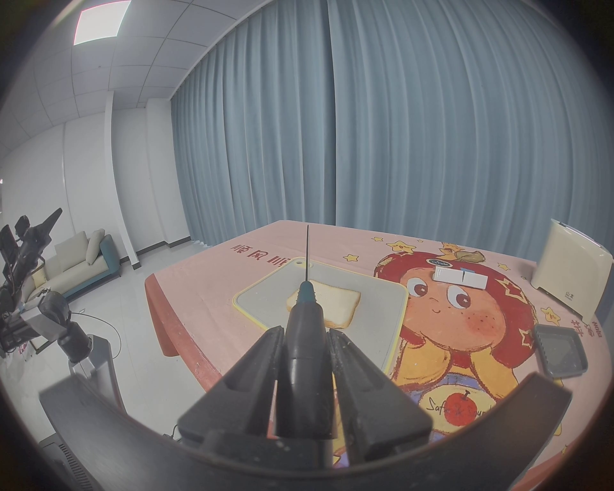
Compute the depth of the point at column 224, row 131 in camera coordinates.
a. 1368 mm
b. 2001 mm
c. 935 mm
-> a.
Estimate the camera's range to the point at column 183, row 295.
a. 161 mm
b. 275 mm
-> b.
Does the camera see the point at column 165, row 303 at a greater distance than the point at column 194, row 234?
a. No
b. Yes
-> a.
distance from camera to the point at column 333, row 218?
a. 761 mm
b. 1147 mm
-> b.
